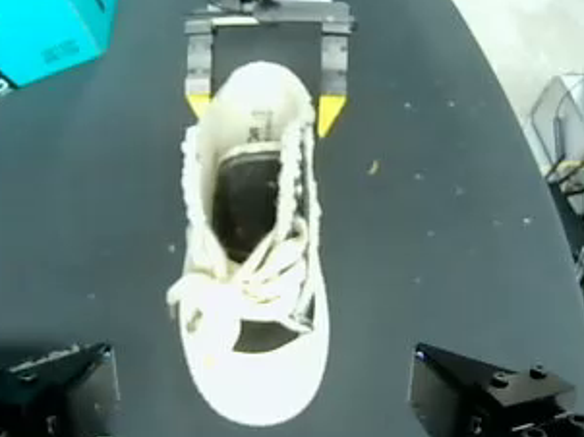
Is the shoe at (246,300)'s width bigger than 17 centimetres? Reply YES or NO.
NO
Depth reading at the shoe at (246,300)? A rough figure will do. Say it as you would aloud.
twenty-two centimetres
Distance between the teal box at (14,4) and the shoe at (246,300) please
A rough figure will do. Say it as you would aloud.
thirty-seven centimetres
